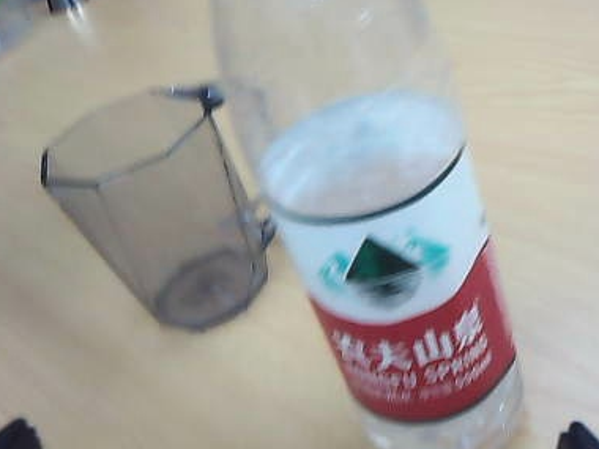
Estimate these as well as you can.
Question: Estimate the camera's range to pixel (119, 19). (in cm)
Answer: 83.9 centimeters, roughly.

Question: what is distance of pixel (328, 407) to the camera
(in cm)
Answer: Approximately 30.6 centimeters.

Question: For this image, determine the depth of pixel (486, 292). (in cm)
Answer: Maybe 22.0 centimeters.

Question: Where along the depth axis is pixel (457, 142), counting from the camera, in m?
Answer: The depth is 0.194 meters.

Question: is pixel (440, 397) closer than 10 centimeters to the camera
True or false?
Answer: False.

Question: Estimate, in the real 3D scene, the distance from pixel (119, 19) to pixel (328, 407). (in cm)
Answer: Close to 65.6 centimeters.

